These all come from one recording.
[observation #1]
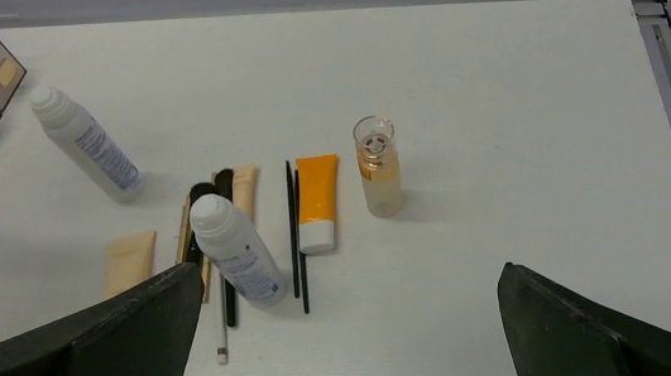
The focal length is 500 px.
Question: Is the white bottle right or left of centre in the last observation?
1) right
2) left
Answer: 2) left

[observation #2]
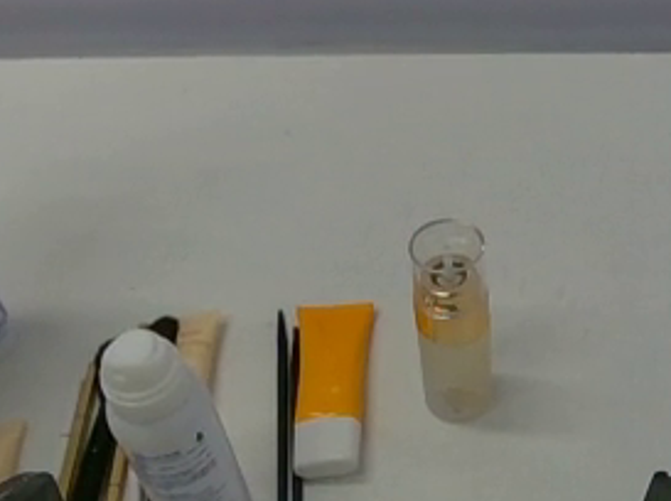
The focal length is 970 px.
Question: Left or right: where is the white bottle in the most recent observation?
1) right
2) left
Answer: 2) left

